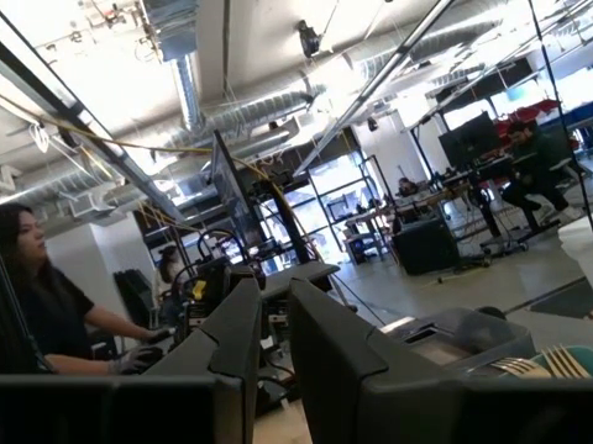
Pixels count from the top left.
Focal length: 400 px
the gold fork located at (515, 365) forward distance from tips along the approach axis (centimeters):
23.2
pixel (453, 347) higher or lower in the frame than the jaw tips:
lower
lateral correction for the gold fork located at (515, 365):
right
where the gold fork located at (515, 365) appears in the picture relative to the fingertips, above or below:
below
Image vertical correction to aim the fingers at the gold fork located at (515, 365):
down
